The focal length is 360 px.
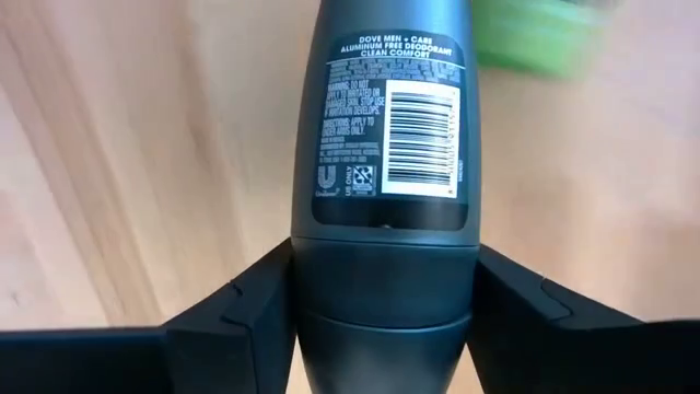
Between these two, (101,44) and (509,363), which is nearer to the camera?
(509,363)

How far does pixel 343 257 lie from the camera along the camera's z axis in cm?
7.2

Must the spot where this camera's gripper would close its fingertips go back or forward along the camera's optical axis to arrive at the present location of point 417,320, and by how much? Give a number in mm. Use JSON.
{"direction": "back", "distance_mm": 38}

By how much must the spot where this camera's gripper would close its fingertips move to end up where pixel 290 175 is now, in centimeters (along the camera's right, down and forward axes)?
(-3.4, -2.7, 3.6)

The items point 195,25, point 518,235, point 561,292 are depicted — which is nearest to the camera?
point 561,292

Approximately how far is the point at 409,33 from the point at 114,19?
0.368 feet

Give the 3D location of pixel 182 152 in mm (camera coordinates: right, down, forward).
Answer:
(-66, -18, 141)

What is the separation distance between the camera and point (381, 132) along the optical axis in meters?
0.072

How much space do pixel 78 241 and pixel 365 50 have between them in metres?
0.155

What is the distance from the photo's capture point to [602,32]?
0.126 meters

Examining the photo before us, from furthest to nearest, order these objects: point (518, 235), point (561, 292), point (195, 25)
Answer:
point (518, 235) > point (195, 25) > point (561, 292)

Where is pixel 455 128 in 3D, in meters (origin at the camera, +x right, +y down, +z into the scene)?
(0.022, -0.014, 0.075)

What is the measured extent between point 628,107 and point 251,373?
159 mm

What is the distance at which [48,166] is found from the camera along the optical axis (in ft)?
0.470

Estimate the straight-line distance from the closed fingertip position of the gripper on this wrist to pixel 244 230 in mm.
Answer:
71

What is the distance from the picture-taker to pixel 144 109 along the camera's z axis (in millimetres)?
135

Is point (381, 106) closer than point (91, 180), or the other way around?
point (381, 106)

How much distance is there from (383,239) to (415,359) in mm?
26

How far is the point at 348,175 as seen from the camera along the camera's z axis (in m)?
0.072

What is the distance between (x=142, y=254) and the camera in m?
0.157

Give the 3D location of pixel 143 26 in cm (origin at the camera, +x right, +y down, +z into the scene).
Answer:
(-7.3, -6.0, 12.5)

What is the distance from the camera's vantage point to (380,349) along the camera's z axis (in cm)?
7.1

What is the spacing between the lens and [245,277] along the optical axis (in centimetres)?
7.7

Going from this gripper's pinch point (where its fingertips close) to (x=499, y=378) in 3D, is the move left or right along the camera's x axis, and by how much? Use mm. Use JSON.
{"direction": "right", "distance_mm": 22}

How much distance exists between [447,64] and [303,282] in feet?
0.185
